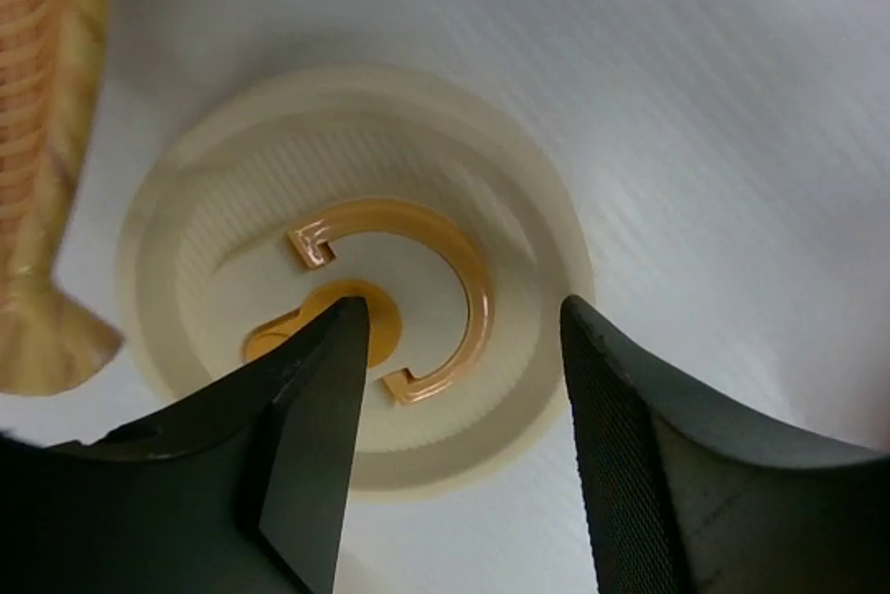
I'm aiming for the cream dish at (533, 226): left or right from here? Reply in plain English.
The cream dish at (533, 226) lies to the gripper's right.
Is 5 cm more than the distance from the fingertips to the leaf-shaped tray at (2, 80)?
nope
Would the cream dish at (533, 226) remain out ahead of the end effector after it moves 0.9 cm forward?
yep
